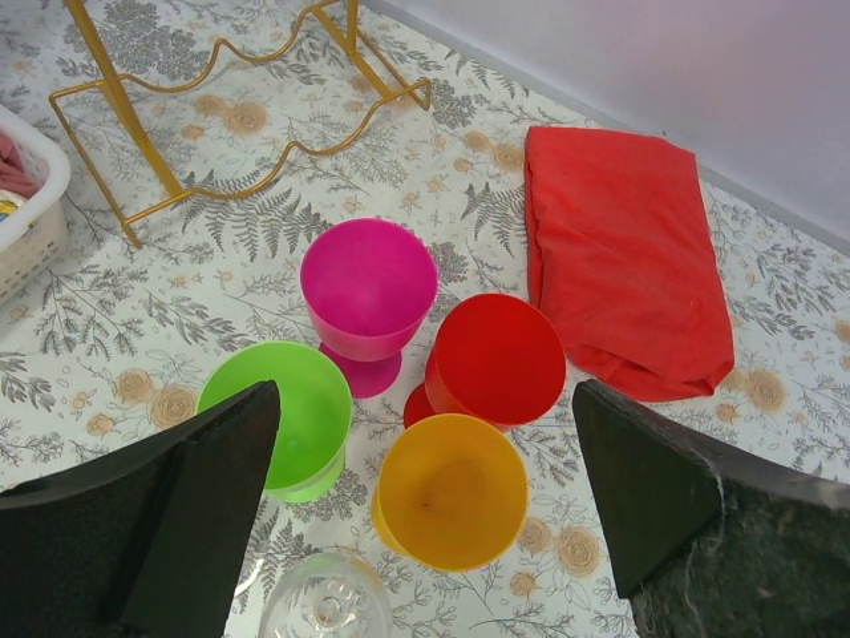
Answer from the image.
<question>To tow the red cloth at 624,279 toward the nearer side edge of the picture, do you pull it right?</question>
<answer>yes</answer>
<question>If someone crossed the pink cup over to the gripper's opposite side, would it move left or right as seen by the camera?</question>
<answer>right</answer>
